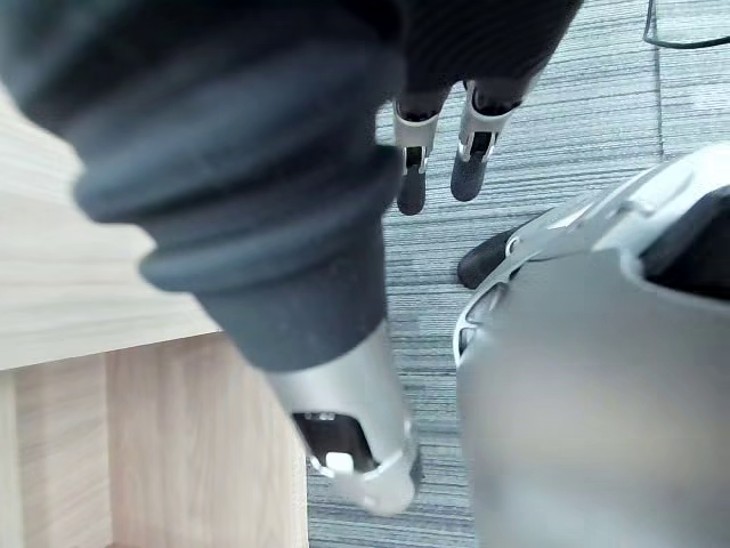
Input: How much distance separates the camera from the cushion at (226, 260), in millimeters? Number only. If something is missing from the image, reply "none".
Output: none
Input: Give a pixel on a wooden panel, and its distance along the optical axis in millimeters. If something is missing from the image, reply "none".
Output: (148, 446), 608 millimeters
